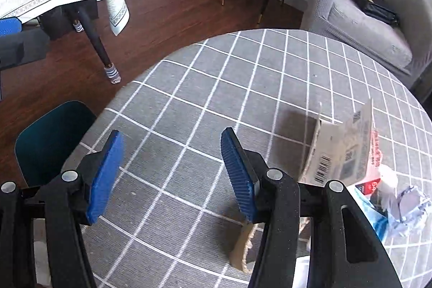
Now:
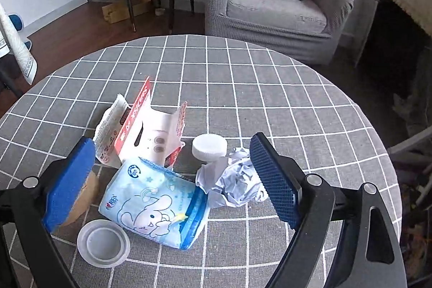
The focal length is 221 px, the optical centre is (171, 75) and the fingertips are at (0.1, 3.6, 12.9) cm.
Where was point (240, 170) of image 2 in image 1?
[422, 207]
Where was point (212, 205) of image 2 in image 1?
[395, 234]
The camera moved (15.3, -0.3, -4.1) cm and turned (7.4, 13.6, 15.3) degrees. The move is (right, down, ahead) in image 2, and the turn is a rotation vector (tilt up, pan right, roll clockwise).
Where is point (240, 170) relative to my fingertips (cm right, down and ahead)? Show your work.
In image 1: (422, 207)
Lens distortion: too large to triangulate
Depth ≈ 12.7 cm
Right of the camera ≈ 4.4 cm
Down from the camera ≈ 6.1 cm
From the fingertips = (right, down, depth) - fingertips = (4.4, 6.1, 12.7) - (0.1, 3.6, 12.9) = (4.3, 2.5, -0.2) cm
If I closed now, would that point be between the fingertips? no
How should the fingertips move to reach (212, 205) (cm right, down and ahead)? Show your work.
In image 1: (395, 234)
Lens distortion: too large to triangulate
Depth ≈ 12.9 cm
Right of the camera ≈ 2.8 cm
Down from the camera ≈ 8.8 cm
From the fingertips = (right, down, depth) - fingertips = (2.8, 8.8, 12.9) - (0.1, 3.6, 12.9) = (2.7, 5.2, 0.0) cm
If I closed now, would that point be between the fingertips? no
